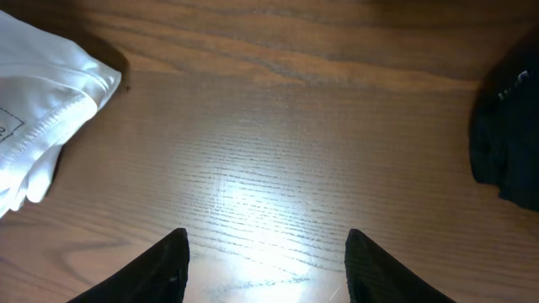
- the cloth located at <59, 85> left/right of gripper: left
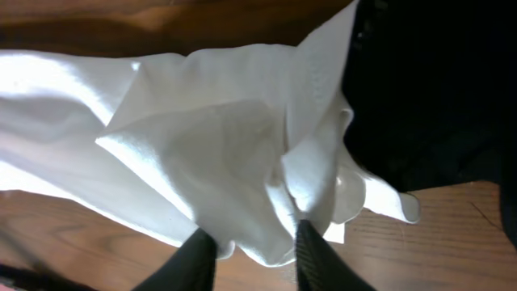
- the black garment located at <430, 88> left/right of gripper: right
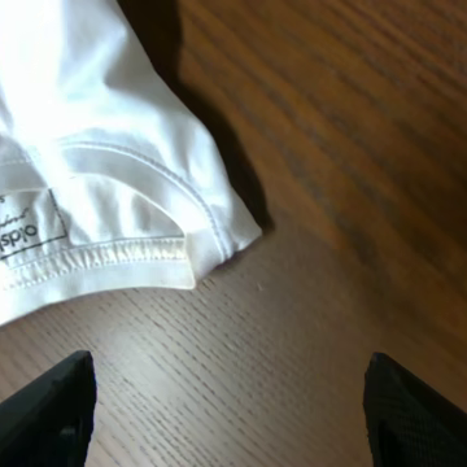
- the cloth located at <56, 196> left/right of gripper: left
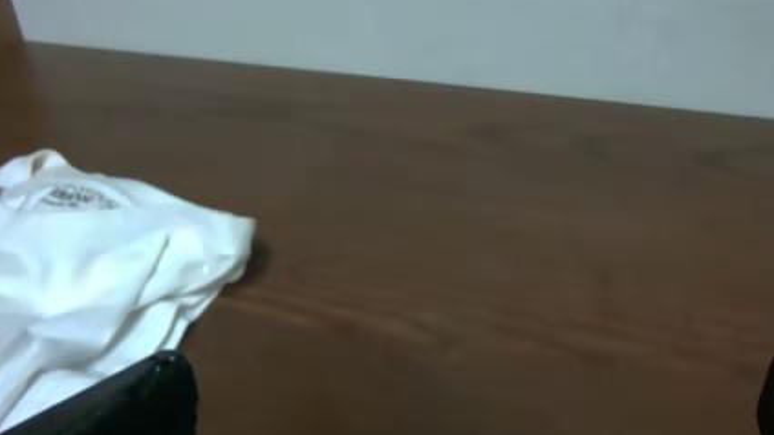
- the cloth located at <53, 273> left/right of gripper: left
